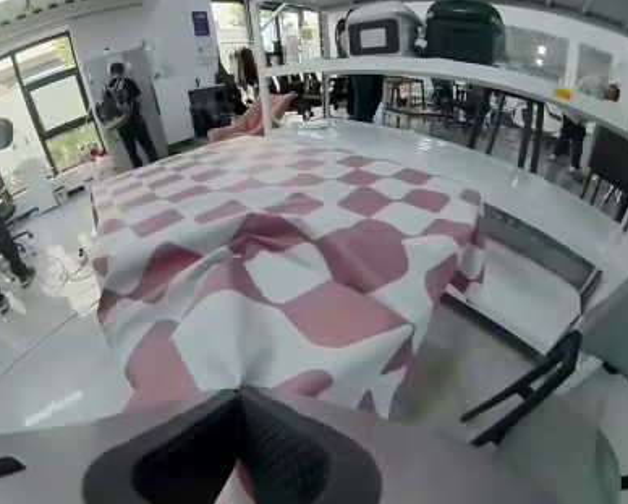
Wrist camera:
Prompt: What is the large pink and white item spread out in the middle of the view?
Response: A checked cloth

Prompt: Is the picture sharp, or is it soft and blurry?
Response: It is somewhat soft and blurry, especially in the background.

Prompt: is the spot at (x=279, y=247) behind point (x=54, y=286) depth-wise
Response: no

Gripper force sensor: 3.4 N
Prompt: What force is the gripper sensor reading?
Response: 3.4 N

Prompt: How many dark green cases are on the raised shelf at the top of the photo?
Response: There is one dark green case on the shelf.

